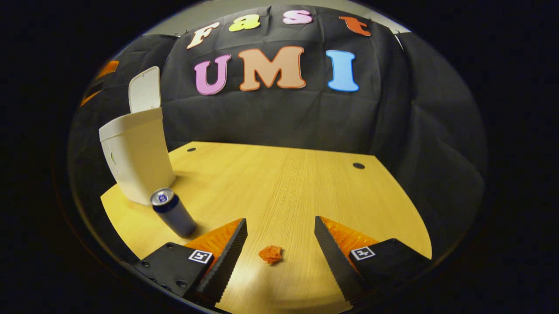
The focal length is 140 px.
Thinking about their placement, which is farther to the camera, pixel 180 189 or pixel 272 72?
pixel 272 72

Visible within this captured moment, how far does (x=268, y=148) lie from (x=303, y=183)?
13.90 inches

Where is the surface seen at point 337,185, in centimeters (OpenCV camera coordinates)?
(19.1, 5.0, 41.4)

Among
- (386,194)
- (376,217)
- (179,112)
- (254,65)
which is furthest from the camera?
(179,112)

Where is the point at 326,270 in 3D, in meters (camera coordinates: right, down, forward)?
(0.085, 0.189, 0.173)

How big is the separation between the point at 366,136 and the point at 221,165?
72.2 centimetres

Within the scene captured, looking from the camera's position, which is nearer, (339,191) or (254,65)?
(339,191)

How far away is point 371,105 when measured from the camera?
1.798ft

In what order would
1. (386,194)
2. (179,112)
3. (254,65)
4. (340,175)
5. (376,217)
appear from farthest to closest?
1. (179,112)
2. (254,65)
3. (340,175)
4. (386,194)
5. (376,217)

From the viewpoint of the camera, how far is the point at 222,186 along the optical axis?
0.40 metres

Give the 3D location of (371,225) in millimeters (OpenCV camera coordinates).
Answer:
(219, 142, 254)

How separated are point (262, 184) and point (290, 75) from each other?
0.63 meters

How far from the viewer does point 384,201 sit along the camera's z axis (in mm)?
321

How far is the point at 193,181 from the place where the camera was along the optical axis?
412 millimetres

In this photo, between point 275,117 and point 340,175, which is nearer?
point 340,175

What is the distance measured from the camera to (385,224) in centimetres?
24.6

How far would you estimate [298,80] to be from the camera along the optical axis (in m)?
0.59

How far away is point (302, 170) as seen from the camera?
499mm

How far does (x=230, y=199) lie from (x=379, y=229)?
1.222 ft

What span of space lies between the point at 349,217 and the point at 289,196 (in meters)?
0.17

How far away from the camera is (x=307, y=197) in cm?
36.2

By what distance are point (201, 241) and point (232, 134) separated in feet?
2.64

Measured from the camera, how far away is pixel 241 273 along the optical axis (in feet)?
0.56
